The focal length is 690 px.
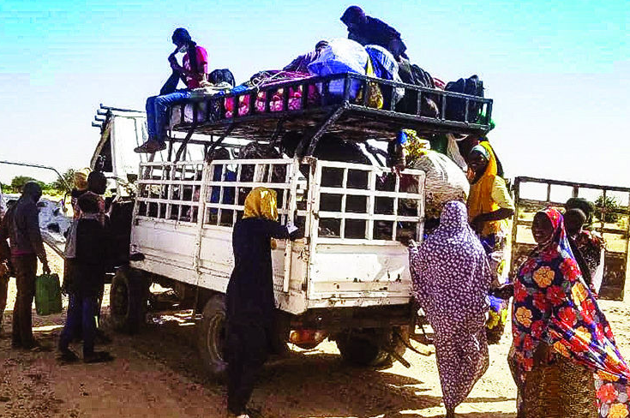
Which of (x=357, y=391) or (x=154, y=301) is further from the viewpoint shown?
(x=154, y=301)

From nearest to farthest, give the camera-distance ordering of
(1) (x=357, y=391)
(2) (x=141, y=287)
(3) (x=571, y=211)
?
(3) (x=571, y=211), (1) (x=357, y=391), (2) (x=141, y=287)

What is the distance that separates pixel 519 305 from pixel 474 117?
2.30 meters

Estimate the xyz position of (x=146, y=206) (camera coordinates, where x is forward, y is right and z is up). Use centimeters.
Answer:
(844, -205, 3)

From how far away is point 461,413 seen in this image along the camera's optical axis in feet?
19.4

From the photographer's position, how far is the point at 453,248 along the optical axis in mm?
5290

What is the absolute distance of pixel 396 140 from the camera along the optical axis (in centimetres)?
638

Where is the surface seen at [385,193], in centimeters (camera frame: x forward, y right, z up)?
(573, 58, 13)

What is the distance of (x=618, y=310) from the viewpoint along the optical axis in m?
12.0

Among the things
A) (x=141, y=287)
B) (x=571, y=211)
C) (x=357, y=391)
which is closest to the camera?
(x=571, y=211)

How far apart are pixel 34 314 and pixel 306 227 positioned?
20.5 feet

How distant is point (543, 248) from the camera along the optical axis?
4572 millimetres

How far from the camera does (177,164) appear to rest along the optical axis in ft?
24.9

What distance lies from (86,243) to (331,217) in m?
2.93

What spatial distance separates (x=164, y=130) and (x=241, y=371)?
3428 millimetres

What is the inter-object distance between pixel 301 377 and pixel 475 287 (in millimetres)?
2411

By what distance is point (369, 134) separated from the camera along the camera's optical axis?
7186 mm

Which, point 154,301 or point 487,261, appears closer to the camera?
point 487,261

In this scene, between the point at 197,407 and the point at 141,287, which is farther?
the point at 141,287

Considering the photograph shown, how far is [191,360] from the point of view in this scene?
753 cm

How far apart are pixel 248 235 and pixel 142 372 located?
2415mm

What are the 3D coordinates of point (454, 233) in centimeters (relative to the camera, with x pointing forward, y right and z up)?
(535, 108, -19)

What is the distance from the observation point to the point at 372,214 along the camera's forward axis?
567cm
